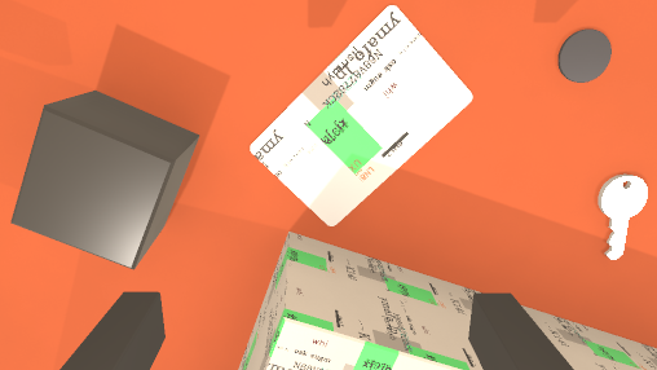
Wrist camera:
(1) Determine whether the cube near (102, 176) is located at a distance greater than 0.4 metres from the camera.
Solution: Nope.
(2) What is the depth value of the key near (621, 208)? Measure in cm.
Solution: 23.4 centimetres.
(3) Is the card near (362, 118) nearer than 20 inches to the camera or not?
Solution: Yep.
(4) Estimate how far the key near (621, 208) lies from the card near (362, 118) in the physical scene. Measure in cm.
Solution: 12.8 centimetres.
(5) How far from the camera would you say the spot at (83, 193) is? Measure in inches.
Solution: 6.8 inches.
